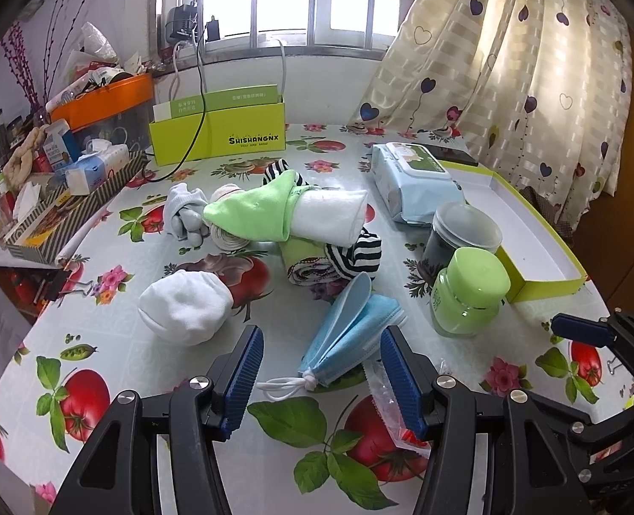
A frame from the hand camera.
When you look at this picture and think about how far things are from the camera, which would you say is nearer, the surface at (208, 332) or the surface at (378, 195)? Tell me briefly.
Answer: The surface at (208, 332) is closer.
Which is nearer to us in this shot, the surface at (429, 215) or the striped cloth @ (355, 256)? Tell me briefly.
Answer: It looks like the striped cloth @ (355, 256) is nearer.
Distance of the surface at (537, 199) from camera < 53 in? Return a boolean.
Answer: true
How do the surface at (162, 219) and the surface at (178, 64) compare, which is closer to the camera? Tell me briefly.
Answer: Going with the surface at (162, 219).
